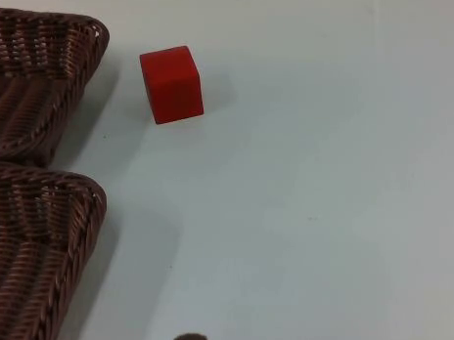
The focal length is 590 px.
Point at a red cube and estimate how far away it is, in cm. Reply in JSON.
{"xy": [170, 83], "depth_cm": 55.0}
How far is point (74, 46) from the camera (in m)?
0.590
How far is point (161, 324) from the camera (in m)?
0.438
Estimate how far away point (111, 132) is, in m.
0.579
